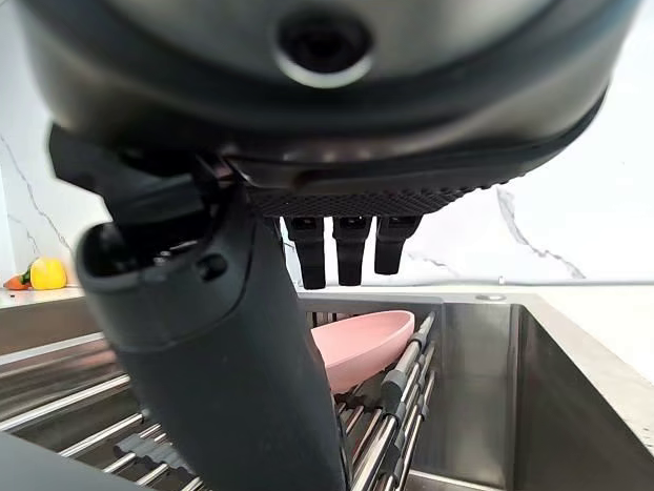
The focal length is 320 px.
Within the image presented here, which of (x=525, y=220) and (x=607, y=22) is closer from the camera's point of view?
(x=607, y=22)

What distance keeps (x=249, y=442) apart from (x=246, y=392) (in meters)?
0.012

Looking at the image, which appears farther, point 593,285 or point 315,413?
point 593,285

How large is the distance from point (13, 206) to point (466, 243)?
1.276m

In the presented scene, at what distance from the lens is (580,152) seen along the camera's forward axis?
396mm

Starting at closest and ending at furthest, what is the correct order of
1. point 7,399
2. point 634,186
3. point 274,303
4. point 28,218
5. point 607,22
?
point 607,22
point 274,303
point 7,399
point 634,186
point 28,218

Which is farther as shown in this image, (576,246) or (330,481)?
(576,246)

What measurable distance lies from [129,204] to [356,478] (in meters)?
0.146

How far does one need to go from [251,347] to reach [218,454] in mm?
25

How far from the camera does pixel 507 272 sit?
17.59 inches

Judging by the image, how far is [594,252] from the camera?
1.312ft

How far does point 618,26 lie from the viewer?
4.4 centimetres

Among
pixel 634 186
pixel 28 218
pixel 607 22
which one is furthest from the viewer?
pixel 28 218

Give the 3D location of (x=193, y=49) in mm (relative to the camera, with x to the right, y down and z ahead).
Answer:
(-18, -27, 45)

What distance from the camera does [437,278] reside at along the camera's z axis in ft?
1.608

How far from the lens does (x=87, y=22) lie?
42mm

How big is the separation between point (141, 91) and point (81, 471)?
8.2 centimetres

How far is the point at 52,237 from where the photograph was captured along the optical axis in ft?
3.021

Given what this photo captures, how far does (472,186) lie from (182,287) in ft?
0.194

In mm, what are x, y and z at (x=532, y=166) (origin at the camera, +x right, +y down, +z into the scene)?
(40, -15, 62)

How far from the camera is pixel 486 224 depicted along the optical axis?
45.2 cm

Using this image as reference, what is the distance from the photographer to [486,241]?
45.5 centimetres

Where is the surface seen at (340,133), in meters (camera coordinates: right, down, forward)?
(0.002, -0.018, 0.053)
